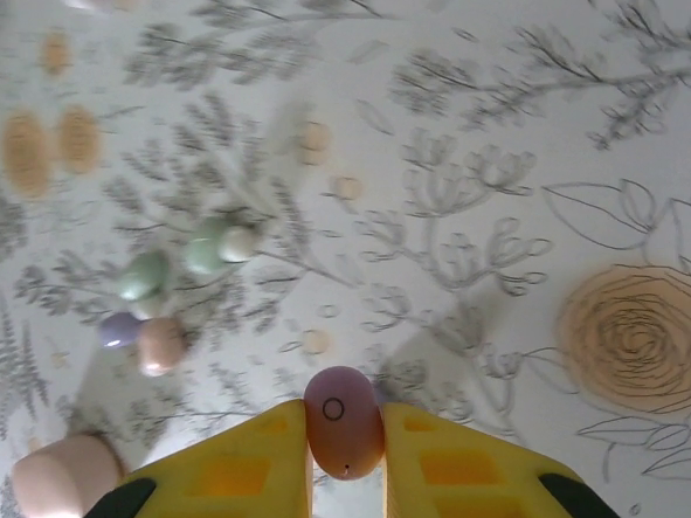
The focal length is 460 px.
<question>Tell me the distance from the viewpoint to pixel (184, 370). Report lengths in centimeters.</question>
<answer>Its depth is about 19.2 cm.</answer>
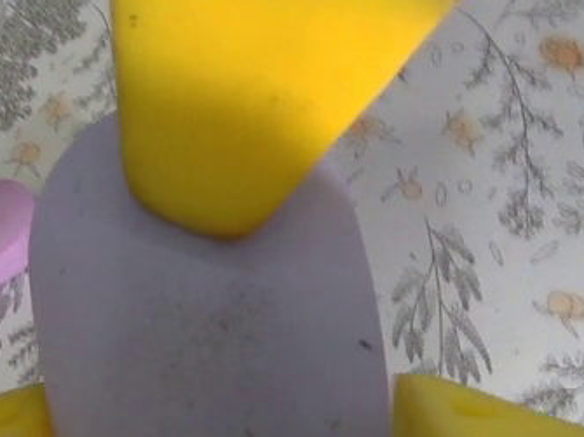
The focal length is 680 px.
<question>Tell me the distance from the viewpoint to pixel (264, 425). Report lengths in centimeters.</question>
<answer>Its depth is about 7.9 cm.</answer>
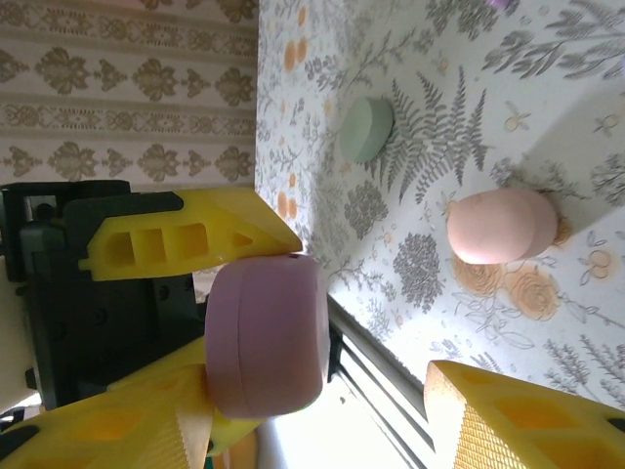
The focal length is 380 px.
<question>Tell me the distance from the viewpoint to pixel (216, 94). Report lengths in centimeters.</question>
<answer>Its depth is about 69.5 cm.</answer>
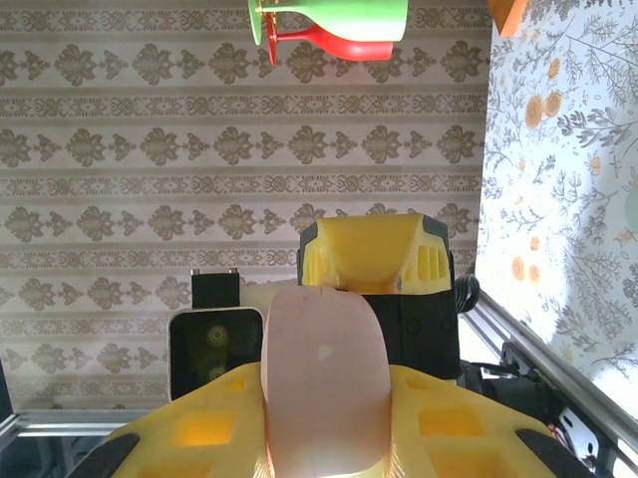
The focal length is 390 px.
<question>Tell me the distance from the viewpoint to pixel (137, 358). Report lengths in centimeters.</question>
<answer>Its depth is about 80.1 cm.</answer>
